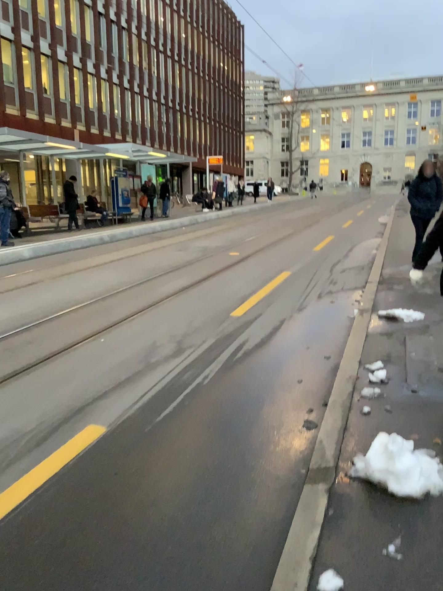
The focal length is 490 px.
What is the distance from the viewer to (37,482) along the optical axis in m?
2.62

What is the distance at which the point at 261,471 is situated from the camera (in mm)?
2670

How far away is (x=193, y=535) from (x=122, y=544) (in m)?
0.31

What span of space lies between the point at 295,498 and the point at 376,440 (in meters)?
0.51

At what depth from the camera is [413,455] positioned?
7.87 feet

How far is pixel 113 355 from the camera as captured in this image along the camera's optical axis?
187 inches

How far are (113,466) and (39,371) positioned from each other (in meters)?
1.87

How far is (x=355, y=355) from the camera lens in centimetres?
420

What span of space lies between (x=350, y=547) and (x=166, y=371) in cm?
249

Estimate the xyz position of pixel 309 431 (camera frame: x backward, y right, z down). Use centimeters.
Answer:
(-304, 55, 88)

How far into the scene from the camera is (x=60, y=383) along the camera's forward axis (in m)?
4.03

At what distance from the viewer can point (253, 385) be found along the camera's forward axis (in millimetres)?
3828

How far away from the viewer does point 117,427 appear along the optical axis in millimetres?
3236

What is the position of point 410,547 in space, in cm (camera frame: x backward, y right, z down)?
(-195, 75, 102)

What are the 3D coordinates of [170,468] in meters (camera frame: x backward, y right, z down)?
(-2.73, -0.28, 1.00)

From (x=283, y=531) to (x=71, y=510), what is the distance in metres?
1.03

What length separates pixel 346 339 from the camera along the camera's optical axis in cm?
478
